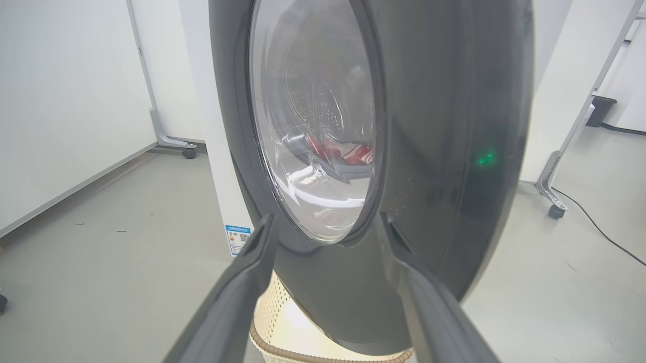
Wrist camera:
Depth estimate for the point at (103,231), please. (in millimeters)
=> 745 millimeters
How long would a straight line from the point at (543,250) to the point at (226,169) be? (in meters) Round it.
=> 1.01 meters
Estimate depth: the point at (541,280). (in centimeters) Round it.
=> 69 centimeters
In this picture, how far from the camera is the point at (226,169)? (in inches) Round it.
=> 21 inches
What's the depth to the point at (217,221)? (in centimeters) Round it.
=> 82 centimeters
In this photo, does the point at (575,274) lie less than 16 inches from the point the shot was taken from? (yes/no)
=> No
